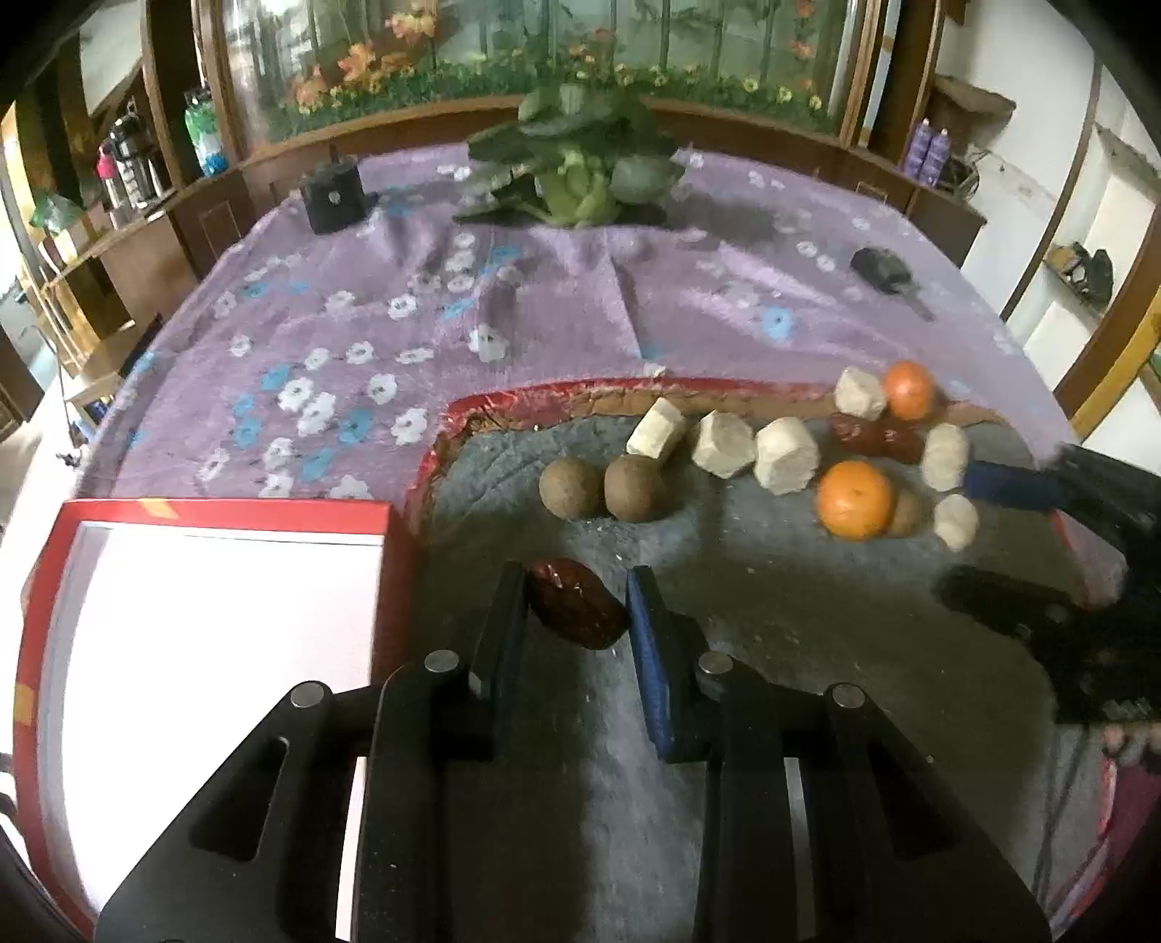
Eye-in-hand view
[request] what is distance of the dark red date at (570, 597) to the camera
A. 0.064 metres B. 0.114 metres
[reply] B.
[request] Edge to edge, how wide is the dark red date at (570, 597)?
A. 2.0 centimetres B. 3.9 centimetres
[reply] A.
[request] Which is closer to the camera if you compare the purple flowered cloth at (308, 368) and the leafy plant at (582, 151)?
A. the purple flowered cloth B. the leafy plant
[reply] A.
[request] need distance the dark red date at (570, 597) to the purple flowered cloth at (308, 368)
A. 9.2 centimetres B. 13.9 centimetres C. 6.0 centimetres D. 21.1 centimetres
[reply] D.
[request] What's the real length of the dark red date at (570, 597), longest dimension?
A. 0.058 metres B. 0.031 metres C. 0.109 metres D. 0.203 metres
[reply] B.
